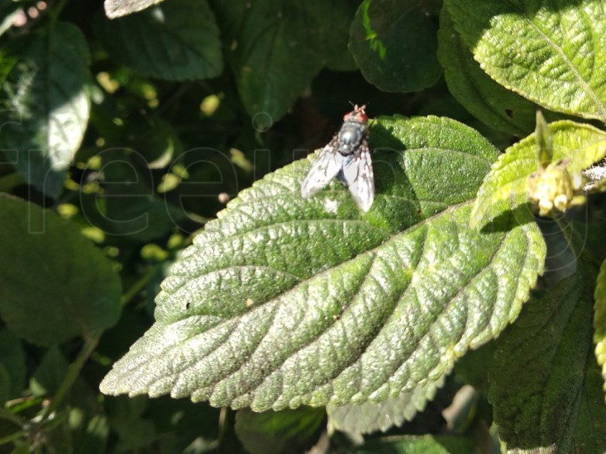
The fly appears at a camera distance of 151 millimetres.
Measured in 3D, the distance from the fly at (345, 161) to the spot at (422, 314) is 23 millimetres.
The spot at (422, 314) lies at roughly 144 millimetres from the camera.
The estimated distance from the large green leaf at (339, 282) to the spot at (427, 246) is 13 millimetres.
